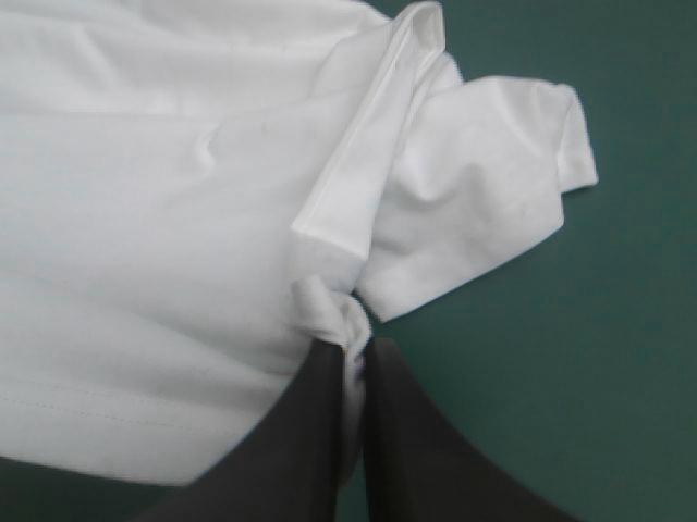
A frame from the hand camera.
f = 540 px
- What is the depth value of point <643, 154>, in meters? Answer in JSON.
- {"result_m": 0.274}
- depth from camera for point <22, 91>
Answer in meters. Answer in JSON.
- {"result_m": 0.250}
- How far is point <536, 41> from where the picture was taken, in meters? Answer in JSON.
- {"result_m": 0.287}
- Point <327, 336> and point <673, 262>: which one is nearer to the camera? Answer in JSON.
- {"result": "point <327, 336>"}
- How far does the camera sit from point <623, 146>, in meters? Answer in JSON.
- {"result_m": 0.275}
